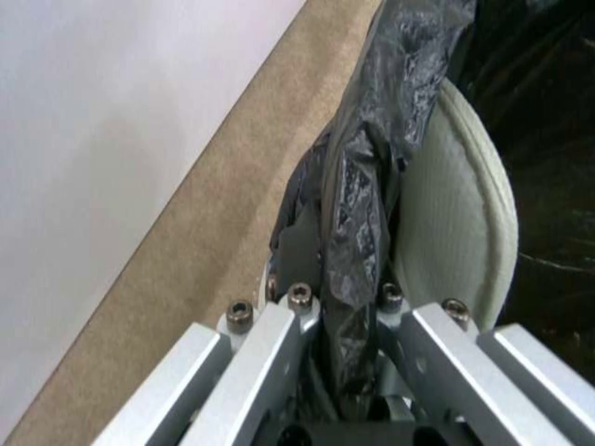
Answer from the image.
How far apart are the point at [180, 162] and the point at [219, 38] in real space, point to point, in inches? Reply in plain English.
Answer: Straight-line distance, the point at [180, 162] to the point at [219, 38]: 6.5 in.
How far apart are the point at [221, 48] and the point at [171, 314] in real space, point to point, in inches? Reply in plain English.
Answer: Straight-line distance, the point at [221, 48] to the point at [171, 314]: 13.0 in.
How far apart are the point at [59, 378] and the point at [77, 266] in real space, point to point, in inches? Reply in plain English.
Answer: Straight-line distance, the point at [59, 378] to the point at [77, 266]: 5.6 in.
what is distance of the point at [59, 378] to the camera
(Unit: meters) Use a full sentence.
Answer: From the viewpoint of this photo, the point at [59, 378] is 0.423 m away.
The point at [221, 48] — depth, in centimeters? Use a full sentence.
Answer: The point at [221, 48] is at a depth of 48.2 cm.
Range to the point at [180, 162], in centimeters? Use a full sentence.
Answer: The distance between the lens and the point at [180, 162] is 51.7 cm.
